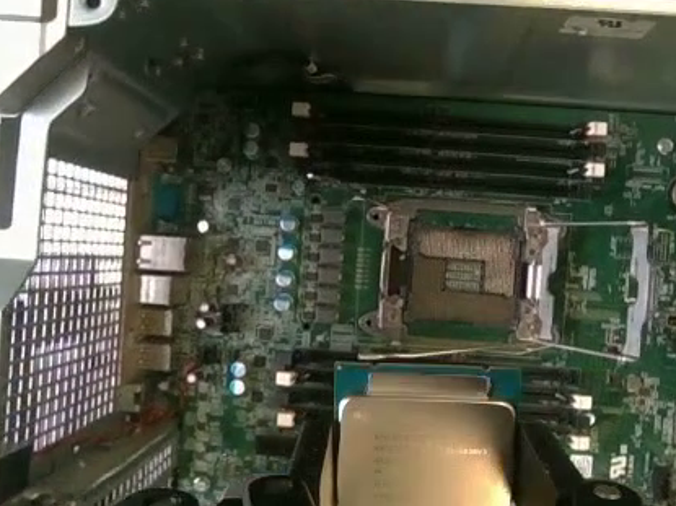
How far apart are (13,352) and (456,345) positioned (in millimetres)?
207

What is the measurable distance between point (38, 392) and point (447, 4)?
19.0 centimetres

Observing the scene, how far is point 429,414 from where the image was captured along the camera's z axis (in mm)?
135

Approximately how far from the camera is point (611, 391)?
32.5cm

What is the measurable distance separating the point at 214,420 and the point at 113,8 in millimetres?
219

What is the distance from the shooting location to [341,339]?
13.33 inches

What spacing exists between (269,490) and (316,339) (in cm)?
23.7

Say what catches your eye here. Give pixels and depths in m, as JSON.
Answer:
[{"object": "cpu", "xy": [425, 469], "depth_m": 0.135}]

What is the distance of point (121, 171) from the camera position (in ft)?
0.992

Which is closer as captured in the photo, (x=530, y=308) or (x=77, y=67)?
(x=77, y=67)

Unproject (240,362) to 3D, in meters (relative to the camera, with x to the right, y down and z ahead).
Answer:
(-0.050, 0.057, 0.336)

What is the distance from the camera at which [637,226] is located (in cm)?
27.3

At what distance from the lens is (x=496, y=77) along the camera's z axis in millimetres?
291

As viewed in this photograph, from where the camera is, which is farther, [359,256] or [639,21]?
[359,256]

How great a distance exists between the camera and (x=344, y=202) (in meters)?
0.340

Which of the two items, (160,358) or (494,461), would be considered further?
(160,358)

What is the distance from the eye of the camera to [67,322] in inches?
10.15

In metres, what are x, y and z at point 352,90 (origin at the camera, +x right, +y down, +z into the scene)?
(0.008, -0.085, 0.337)
